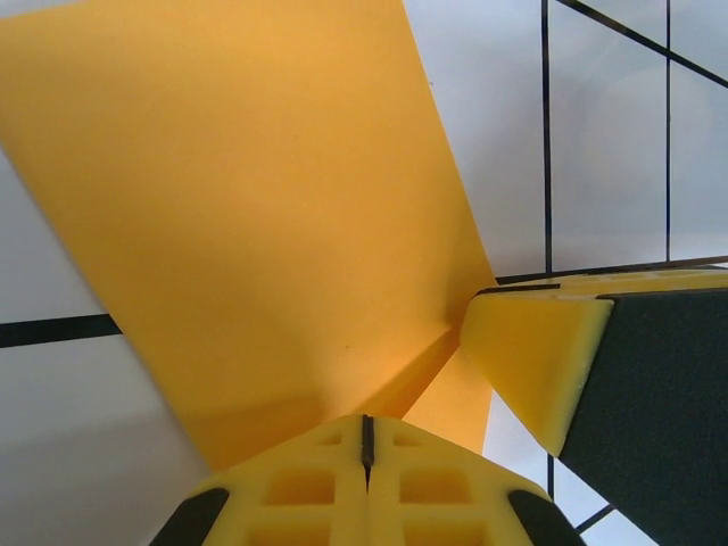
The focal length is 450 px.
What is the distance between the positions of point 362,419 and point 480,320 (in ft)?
0.157

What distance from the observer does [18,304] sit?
74 mm

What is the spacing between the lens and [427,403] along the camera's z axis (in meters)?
0.126

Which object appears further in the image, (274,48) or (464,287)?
(464,287)

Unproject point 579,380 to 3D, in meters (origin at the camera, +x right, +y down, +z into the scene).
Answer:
(0.044, 0.021, 0.091)

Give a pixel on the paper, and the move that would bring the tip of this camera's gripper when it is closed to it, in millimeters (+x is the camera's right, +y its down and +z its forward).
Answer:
(262, 228), offset (-23, -44, 4)

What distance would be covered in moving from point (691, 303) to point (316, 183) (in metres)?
0.080

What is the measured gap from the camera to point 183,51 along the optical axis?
0.087m

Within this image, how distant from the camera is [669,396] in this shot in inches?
3.33

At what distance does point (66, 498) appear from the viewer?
7.8cm

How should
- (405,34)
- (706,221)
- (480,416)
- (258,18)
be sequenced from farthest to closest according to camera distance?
(706,221) → (480,416) → (405,34) → (258,18)

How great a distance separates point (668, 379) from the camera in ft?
0.278

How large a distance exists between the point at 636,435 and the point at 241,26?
0.115m

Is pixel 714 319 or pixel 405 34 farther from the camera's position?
pixel 405 34

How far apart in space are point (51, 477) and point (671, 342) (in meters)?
0.114

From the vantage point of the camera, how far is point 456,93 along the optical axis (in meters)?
0.131

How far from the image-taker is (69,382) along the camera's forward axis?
7.8cm

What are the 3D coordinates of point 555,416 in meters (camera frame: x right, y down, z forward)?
(0.041, 0.030, 0.094)
